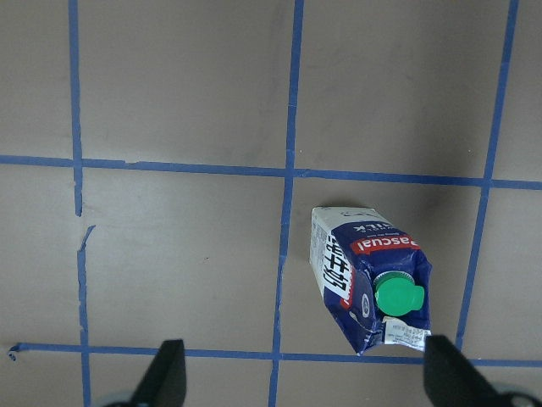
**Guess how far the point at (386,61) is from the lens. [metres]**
About 0.441 metres.

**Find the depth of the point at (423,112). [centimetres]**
About 45.3 centimetres.

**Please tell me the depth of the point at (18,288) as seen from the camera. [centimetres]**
About 48.5 centimetres.

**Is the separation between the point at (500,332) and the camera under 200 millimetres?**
No.

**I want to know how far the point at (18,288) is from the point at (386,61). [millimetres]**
About 517 millimetres.

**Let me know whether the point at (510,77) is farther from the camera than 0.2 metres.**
Yes.

